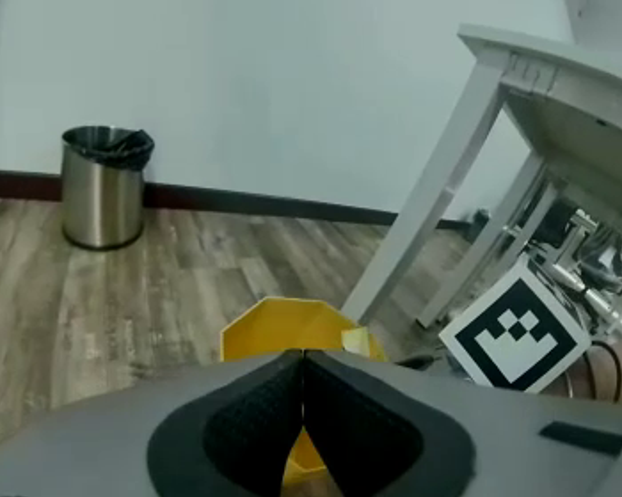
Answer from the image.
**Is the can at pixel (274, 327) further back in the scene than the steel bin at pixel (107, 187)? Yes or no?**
No.

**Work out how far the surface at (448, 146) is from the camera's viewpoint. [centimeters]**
38.4 centimeters.

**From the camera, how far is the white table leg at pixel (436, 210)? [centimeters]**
42.9 centimeters.

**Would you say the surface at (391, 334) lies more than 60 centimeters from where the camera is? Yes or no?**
Yes.

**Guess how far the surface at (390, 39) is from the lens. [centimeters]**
91.9 centimeters.

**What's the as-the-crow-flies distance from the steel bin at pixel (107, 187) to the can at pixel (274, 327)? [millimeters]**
550 millimeters.

